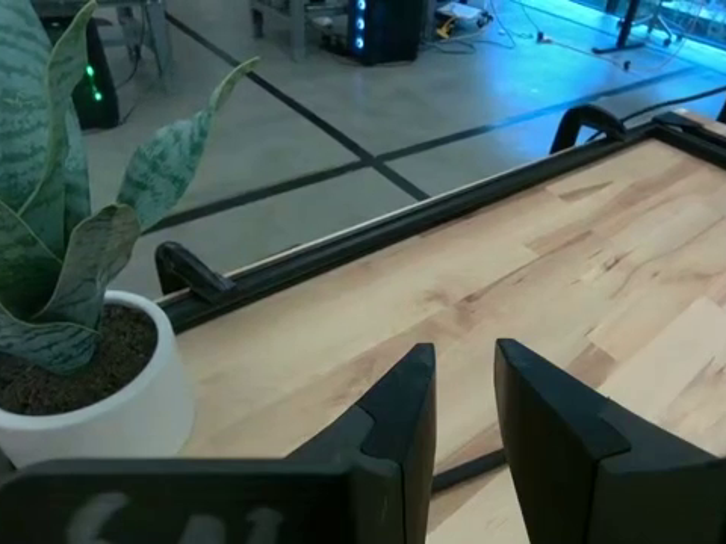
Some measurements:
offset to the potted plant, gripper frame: 184 millimetres to the left, 81 millimetres down and 114 millimetres forward.
